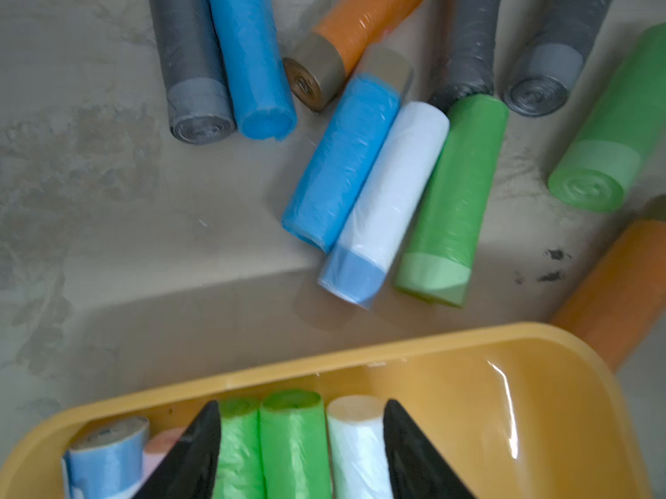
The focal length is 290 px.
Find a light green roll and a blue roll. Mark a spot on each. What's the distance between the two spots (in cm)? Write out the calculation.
Light green roll: at (631, 116), depth ≈ 21.6 cm
Blue roll: at (339, 160), depth ≈ 21.0 cm
Gap in the image plane ≈ 22.0 cm
Depth gap = 21.6 - 21.0 = 0.6 cm
Distance = √(gap in the image plane² + depth gap²) = √(22.0² + 0.6²) = 22.0 cm
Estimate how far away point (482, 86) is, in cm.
21.2
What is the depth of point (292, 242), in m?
0.243
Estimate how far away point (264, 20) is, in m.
0.224
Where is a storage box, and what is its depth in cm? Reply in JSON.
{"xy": [555, 401], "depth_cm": 20.2}
